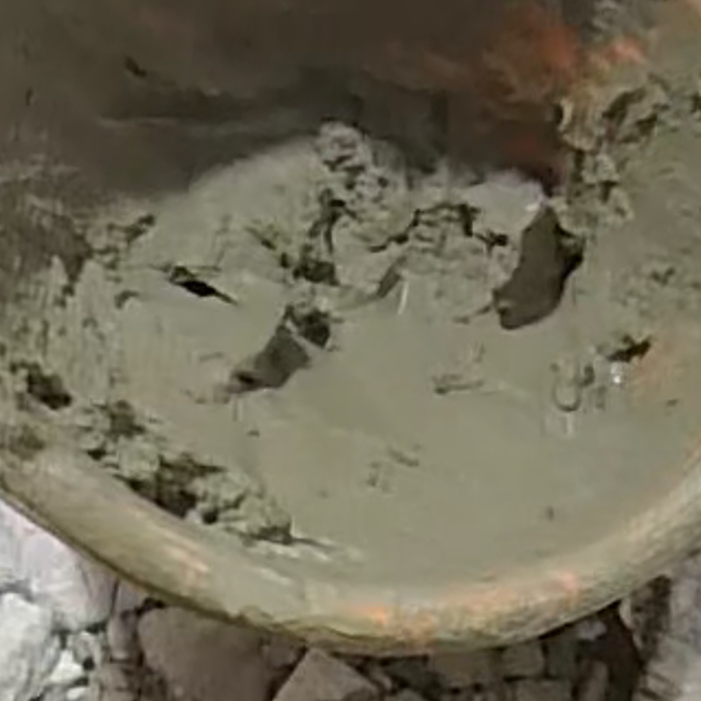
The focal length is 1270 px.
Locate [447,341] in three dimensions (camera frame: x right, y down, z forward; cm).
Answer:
(3.7, -0.3, 48.7)

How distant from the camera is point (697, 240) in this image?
0.419 metres

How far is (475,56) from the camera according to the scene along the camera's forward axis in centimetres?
50.5

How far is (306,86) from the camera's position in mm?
529

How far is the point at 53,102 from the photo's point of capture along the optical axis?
17.01 inches

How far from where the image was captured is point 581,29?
1.500ft

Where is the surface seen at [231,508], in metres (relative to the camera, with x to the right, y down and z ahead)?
(-0.036, 0.048, 0.383)

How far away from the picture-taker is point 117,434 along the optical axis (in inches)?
14.60

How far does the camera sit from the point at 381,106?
21.15 inches

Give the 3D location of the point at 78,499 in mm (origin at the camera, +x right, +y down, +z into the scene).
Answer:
(-70, 38, 326)

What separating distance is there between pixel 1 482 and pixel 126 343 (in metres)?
0.113

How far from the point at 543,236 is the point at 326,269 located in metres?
0.087

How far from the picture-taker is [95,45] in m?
0.449

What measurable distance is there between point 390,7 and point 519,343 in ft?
0.456

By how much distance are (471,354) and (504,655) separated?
0.369ft

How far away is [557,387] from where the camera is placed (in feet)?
1.463
